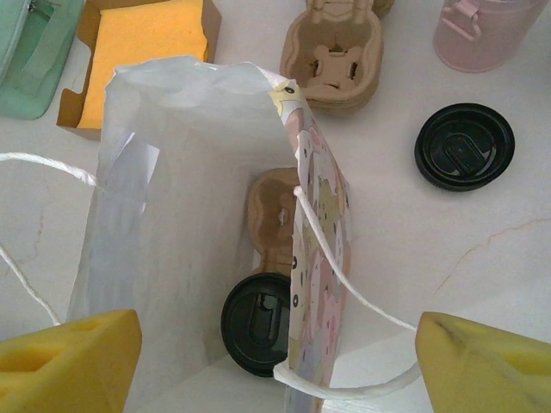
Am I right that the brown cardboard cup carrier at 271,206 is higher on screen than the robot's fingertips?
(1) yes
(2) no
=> (1) yes
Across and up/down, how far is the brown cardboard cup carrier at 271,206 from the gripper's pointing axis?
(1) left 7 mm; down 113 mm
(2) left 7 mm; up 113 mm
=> (1) left 7 mm; down 113 mm
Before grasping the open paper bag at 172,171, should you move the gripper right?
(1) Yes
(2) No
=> (2) No
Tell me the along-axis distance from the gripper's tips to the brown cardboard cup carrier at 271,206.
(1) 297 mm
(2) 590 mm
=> (1) 297 mm
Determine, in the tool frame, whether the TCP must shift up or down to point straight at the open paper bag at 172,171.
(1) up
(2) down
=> (2) down
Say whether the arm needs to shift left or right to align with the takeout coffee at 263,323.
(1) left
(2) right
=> (1) left
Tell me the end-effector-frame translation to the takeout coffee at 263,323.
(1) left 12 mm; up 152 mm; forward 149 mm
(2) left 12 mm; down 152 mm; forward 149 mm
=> (2) left 12 mm; down 152 mm; forward 149 mm
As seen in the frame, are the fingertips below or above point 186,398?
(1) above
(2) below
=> (1) above
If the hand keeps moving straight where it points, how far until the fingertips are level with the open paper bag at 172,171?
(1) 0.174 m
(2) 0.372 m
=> (1) 0.174 m
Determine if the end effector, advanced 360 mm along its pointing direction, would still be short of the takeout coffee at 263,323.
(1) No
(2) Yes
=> (1) No
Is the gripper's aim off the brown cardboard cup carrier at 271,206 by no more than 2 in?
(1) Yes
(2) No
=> (2) No
